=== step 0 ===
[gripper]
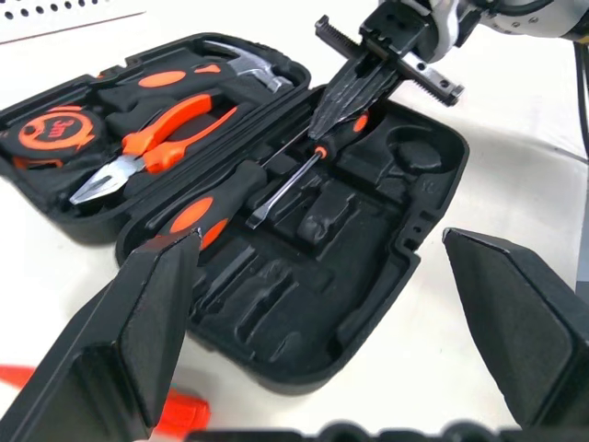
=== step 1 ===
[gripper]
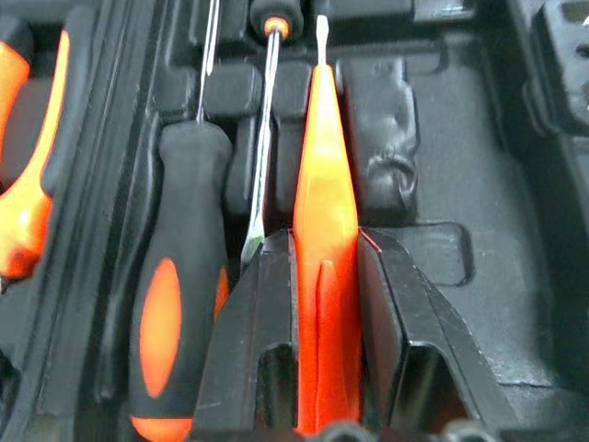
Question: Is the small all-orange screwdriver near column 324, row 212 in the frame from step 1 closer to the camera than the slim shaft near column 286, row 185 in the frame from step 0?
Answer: yes

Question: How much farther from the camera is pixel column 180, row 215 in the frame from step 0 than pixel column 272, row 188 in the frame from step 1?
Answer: 101 mm

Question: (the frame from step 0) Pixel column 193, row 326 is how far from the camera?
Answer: 168 mm

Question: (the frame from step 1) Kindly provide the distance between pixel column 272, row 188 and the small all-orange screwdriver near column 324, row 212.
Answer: 22 mm

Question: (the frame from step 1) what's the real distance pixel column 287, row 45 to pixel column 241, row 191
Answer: 62 mm

